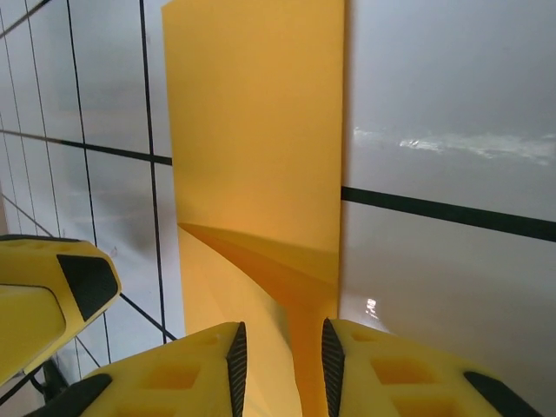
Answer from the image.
I want to know how far the spot at pixel (308,195) is from the camera.
Approximately 10.7 centimetres.
Find the distance between the spot at pixel (461,251) and the camera.
Depth: 7.9 centimetres.
In this picture, how far from the camera is the spot at pixel (109,61)?
19.0 centimetres.
